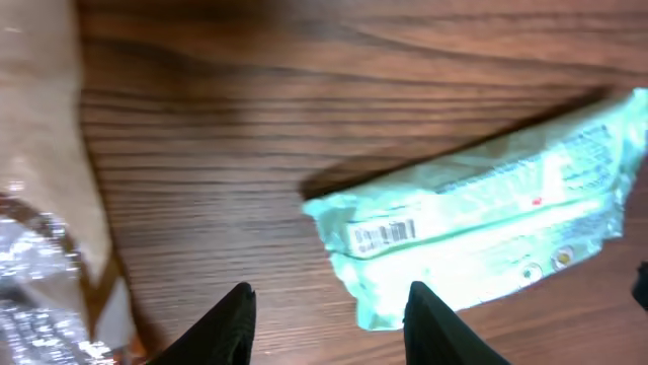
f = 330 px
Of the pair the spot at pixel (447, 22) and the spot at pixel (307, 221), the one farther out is the spot at pixel (307, 221).
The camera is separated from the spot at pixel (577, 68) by 4.9 inches.
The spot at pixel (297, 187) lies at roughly 5.1 inches from the camera.
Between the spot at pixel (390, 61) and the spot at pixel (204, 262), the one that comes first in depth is the spot at pixel (390, 61).
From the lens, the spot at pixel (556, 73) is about 4.9 inches away.
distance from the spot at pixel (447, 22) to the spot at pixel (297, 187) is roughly 3.0 inches
